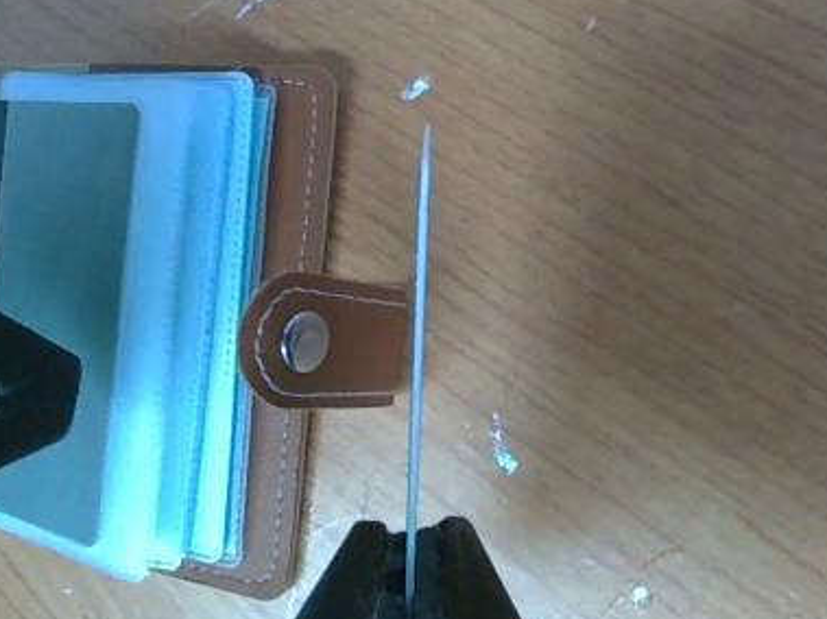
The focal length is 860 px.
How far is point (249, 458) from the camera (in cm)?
16.5
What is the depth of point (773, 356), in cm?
14.0
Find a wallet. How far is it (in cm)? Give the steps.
Pixel: (132, 208)
Edges: (82, 558), (89, 66)
Apparent size = √((89 - 82)² + (558 - 66)²) = 492 px
Physical size ≈ 9.9 cm
Depth = focal length · physical size / apparent size = 860 · 9.9 / 492 = 17.3 cm
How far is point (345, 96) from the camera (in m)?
0.168
